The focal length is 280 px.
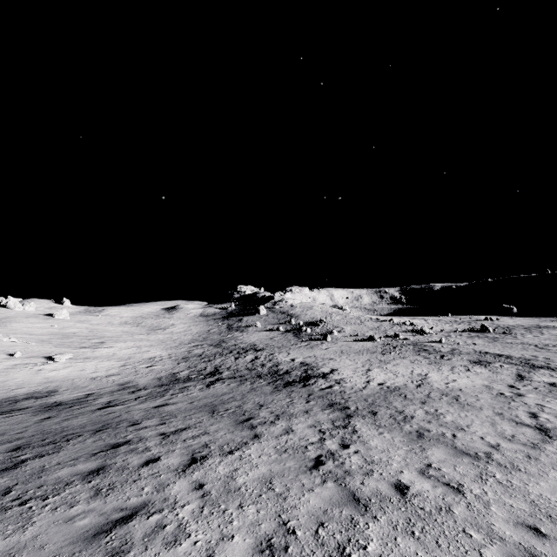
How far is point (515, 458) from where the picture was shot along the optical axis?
7066mm

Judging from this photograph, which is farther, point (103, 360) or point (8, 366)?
point (103, 360)

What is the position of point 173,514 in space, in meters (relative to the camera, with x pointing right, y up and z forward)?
(-1.79, -4.03, 4.75)

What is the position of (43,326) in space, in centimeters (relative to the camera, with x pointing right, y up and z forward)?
(-4474, -921, 5312)

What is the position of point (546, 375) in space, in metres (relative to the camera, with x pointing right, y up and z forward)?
(17.61, -6.39, 18.33)

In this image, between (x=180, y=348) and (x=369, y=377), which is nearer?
(x=369, y=377)

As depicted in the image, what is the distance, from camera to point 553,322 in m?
63.8

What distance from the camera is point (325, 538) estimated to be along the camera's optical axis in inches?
166

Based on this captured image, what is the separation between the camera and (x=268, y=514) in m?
4.77

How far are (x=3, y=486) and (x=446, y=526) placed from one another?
28.6 feet

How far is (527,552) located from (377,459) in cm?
330

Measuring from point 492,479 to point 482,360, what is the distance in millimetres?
23373

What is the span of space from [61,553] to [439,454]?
8.05 meters

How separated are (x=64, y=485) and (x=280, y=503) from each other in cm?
460

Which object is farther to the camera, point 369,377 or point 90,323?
point 90,323

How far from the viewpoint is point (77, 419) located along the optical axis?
38.2 feet

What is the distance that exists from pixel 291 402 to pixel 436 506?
27.9ft

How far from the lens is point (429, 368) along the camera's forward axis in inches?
868

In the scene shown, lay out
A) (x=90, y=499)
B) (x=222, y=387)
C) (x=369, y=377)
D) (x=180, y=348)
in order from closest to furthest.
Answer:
(x=90, y=499) < (x=222, y=387) < (x=369, y=377) < (x=180, y=348)

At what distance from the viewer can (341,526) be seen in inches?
176

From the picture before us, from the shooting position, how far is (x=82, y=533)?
4.31m

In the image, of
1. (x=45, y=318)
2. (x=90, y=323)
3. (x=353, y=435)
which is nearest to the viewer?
(x=353, y=435)

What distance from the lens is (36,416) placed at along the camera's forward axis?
12797 mm
